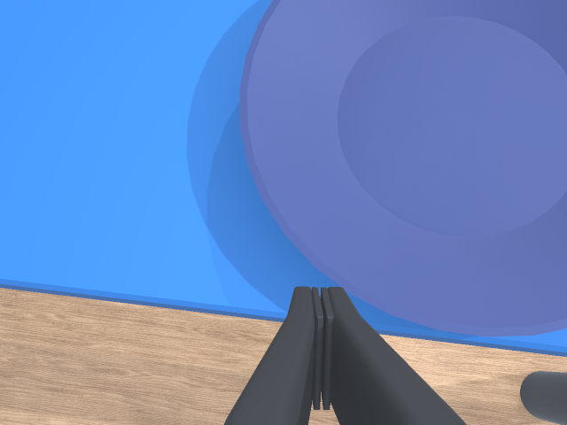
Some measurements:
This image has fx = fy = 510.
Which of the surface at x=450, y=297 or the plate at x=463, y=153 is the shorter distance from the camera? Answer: It's the surface at x=450, y=297.
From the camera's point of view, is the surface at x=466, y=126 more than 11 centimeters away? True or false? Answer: True
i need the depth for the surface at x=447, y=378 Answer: The surface at x=447, y=378 sits about 99.5 centimeters away.
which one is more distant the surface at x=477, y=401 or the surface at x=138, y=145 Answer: Probably the surface at x=477, y=401.
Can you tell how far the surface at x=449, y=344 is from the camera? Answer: That's 101.2 centimeters.
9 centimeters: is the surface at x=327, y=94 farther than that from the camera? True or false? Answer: True
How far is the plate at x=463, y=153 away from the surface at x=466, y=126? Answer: About 1.2 centimeters apart.
